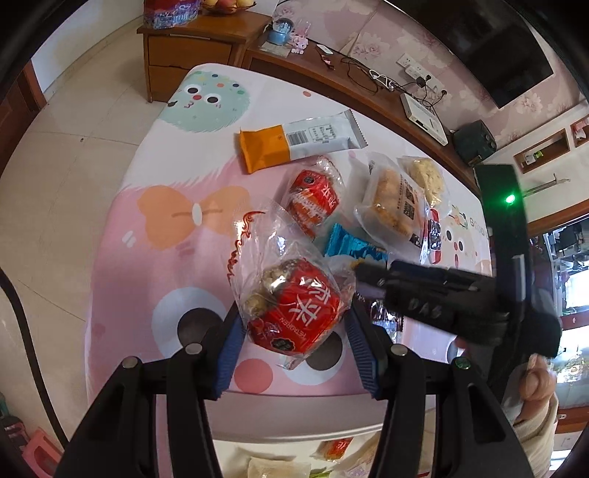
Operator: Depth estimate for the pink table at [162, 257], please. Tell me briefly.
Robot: 16.9 cm.
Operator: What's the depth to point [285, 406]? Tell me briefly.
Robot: It's 14.4 cm away.
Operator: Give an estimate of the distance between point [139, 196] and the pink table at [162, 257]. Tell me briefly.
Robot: They're about 6.4 cm apart.
